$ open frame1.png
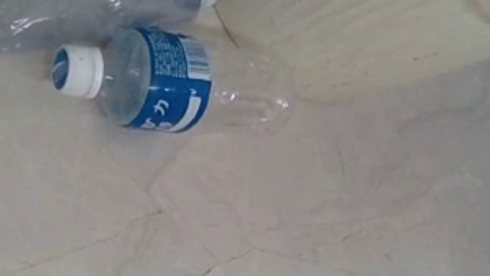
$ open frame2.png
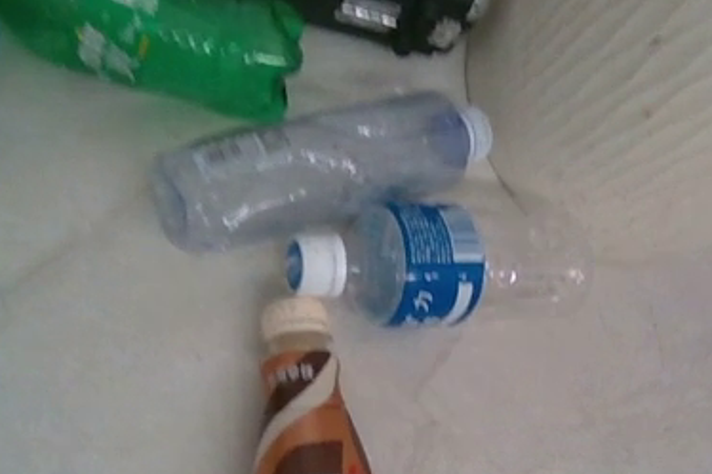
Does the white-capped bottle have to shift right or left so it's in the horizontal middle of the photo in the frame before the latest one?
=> Right
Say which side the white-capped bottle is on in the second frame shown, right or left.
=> Right
